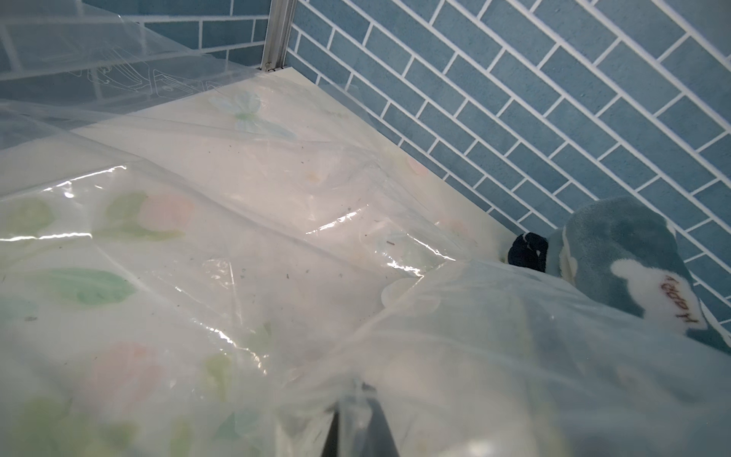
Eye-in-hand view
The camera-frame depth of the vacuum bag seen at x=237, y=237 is 0.242 m.
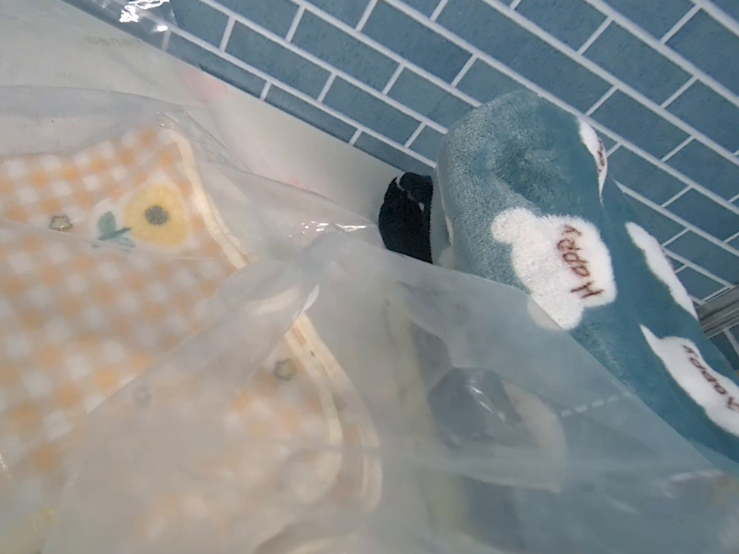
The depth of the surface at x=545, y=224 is 0.328 m.
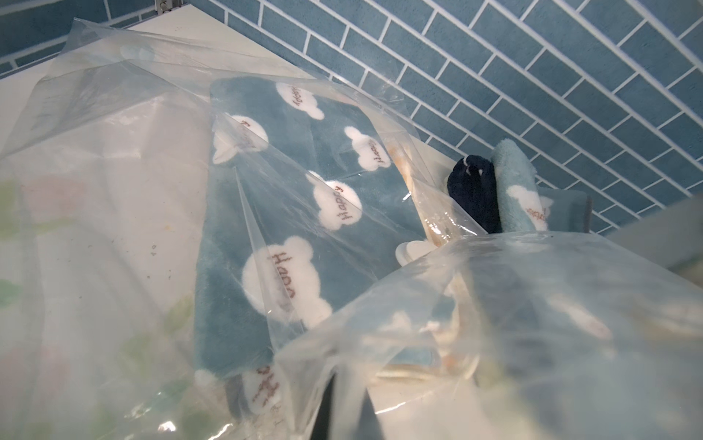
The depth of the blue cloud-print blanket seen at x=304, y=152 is 0.259 m.
